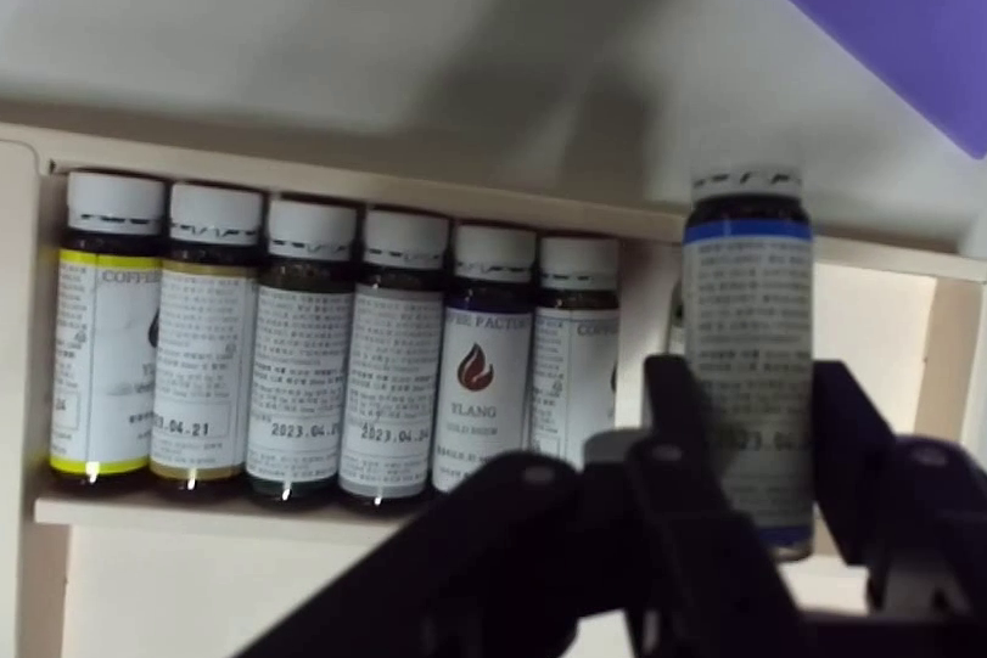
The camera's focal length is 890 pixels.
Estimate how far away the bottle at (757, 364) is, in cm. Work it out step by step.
Actual span: about 2.2 cm
Edges: (690, 364), (811, 364)
Apparent span = 811 - 690 = 121 px
Depth = focal length * actual span / apparent span = 890 * 2.2 / 121 = 16.2 cm
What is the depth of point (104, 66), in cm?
23.2
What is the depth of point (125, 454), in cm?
23.1
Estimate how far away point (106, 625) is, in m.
0.250
